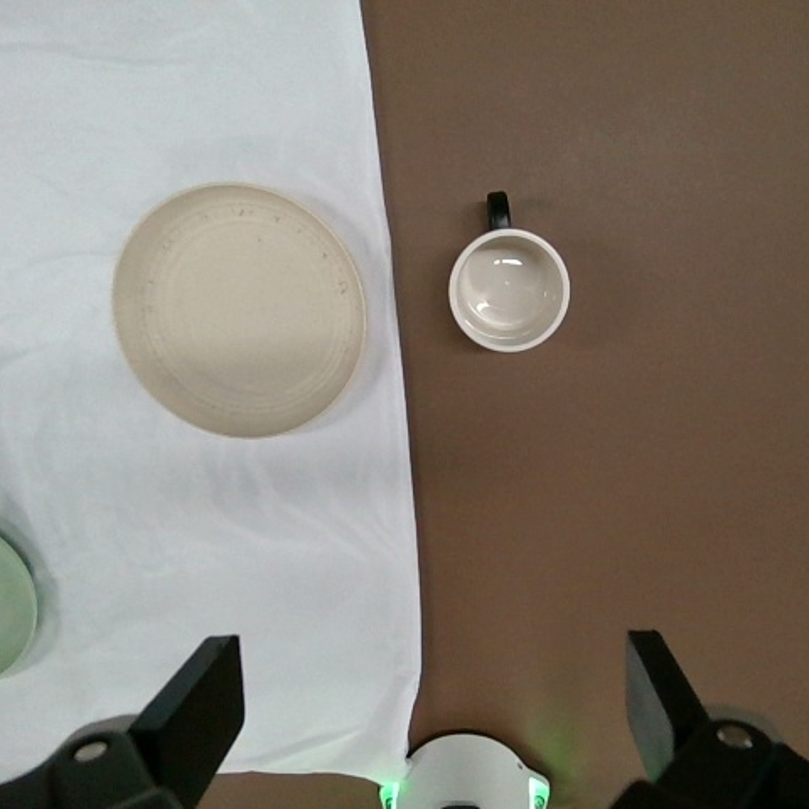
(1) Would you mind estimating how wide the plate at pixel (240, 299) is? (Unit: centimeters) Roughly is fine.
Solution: Looks like 23 cm.
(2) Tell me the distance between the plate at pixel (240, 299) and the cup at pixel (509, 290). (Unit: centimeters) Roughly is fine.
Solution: That's roughly 25 cm.
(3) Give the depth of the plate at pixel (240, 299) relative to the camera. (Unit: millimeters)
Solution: 595 mm or so.
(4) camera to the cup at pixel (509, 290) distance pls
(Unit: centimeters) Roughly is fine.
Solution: 59 cm or so.
